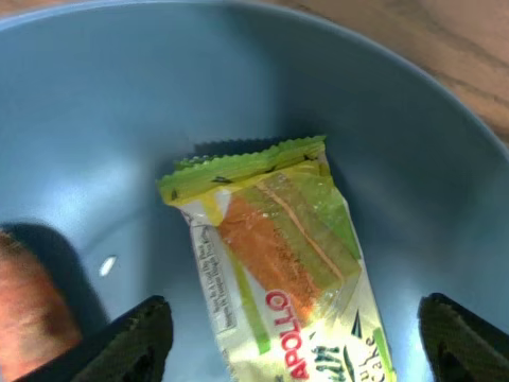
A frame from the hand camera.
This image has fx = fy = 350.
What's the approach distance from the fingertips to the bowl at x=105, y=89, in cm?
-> 2.2 centimetres
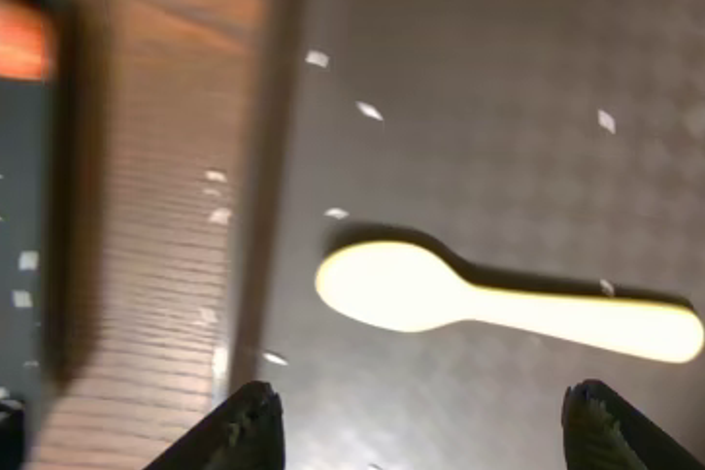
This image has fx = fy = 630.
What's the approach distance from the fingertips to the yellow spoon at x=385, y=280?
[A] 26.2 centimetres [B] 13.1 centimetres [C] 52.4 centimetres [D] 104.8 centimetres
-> B
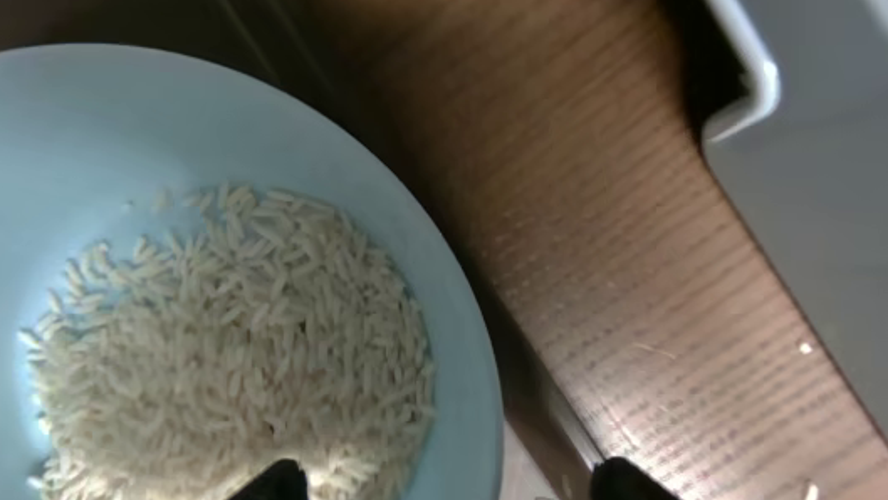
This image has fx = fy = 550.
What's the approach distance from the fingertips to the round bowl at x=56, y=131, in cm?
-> 2.0 centimetres
